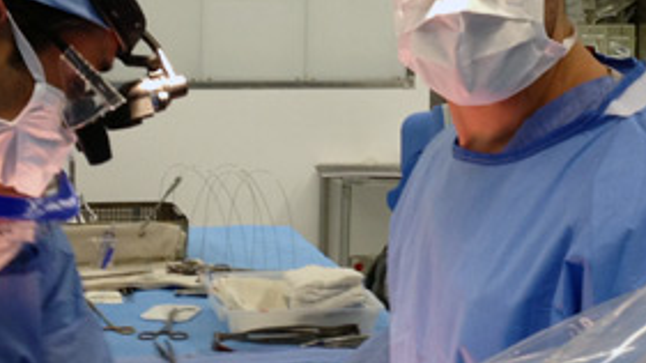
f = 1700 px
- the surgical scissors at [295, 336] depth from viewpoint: 158.3 centimeters
